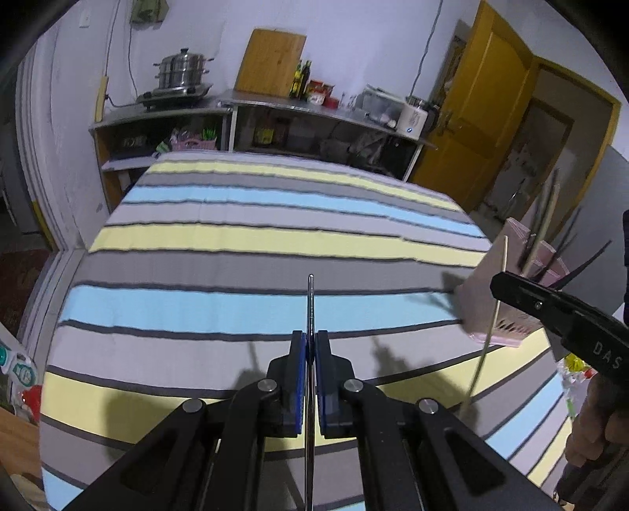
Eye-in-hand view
What's the straight distance from pixel (495, 263) over to pixel (137, 206)?
Options: 49.4 cm | 33.2 cm | 73.5 cm | 22.3 cm
49.4 cm
Need the closer of pixel (261, 240) and pixel (275, 182) to the camera.
Options: pixel (275, 182) | pixel (261, 240)
pixel (261, 240)
I'd like the distance from the camera to pixel (167, 317).
Options: 10.9 cm | 19.0 cm
19.0 cm
Tell me how far into the scene pixel (495, 263) sits, measured from the camera.
Options: 24.1 cm | 14.0 cm | 8.1 cm
24.1 cm
What depth does the camera see pixel (240, 185) at?
Options: 73.1 cm | 51.4 cm | 103.9 cm | 36.2 cm
36.2 cm
